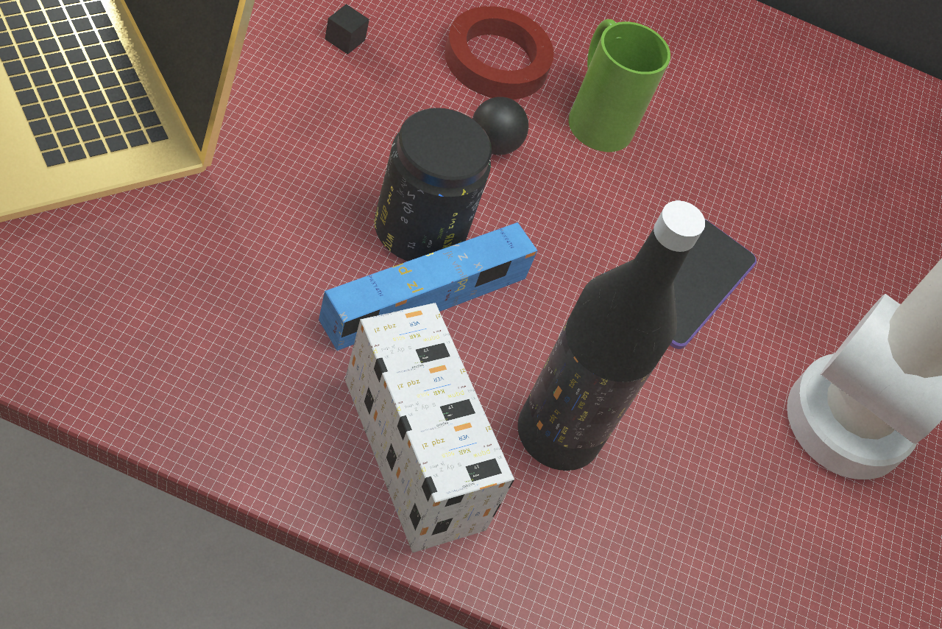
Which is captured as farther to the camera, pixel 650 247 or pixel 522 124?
pixel 522 124

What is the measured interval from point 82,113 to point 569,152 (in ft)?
1.556

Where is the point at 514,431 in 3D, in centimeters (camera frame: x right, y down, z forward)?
(3.7, 10.0, 103.8)

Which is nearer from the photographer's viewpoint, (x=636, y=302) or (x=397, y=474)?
(x=636, y=302)

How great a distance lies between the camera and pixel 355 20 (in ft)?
4.034

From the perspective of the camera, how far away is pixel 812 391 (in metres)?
1.087

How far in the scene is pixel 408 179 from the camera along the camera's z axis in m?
1.027

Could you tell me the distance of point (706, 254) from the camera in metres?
1.186

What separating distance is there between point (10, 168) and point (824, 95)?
87.0cm

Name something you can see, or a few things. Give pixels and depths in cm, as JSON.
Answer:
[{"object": "mug", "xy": [616, 86], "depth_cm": 117.2}]

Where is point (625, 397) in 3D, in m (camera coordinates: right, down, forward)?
(0.119, 0.064, 0.931)

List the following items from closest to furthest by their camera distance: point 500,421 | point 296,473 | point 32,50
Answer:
1. point 296,473
2. point 500,421
3. point 32,50

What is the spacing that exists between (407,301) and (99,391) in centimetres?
26.3

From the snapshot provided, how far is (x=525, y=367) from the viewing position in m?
1.076

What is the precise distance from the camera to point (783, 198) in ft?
4.147

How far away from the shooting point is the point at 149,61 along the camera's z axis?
1.164 metres

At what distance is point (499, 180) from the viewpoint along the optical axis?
46.94 inches

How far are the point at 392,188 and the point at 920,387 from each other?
472 mm
